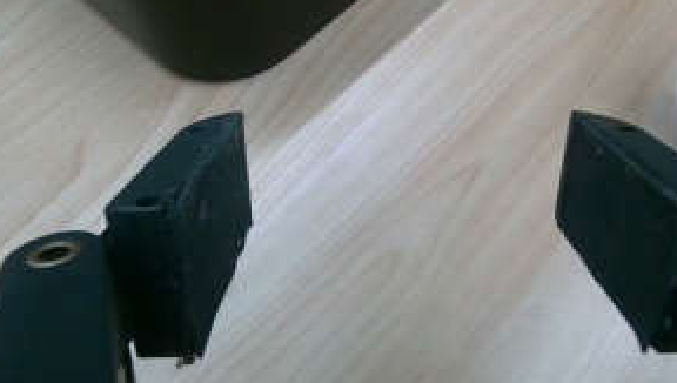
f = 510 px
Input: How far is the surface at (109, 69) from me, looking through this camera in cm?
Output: 23.9
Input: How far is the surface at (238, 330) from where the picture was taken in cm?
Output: 18.4
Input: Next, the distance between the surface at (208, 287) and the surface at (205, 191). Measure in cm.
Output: 1.6
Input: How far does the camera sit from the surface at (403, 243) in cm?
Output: 19.2
